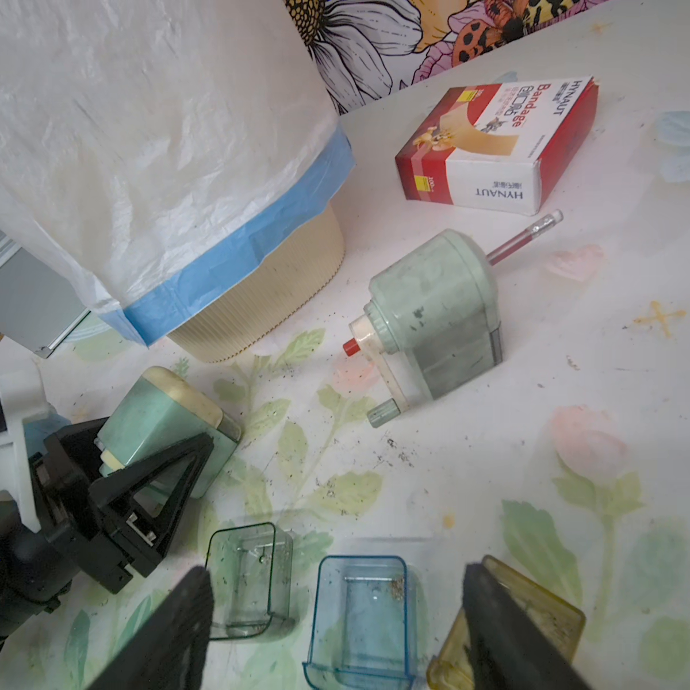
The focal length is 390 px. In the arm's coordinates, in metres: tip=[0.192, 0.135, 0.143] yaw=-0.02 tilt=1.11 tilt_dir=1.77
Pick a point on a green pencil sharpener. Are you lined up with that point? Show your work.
Green pencil sharpener: pixel (163, 410)
Spot straight below the gripper: (443, 618)
Error right in the image ≈ -0.153 m
Error up in the image ≈ 0.106 m
Image right, in the arm's axes = (cos(yaw), sin(yaw)) = (cos(-0.02), sin(-0.02)) = (1.000, -0.020)
Image up, in the arm's axes = (-sin(yaw), cos(yaw)) = (0.020, 1.000)
Move = error right × image right + error up × image up = -0.153 × (1.000, -0.020) + 0.106 × (0.020, 1.000) = (-0.151, 0.109) m
Target = tip + move = (0.192, 0.135) + (-0.151, 0.109) = (0.041, 0.244) m
Length of the move = √((-0.151)² + 0.109²) = 0.186 m
Lined up (within 0.02 m)? 0.186 ≥ 0.02, so no
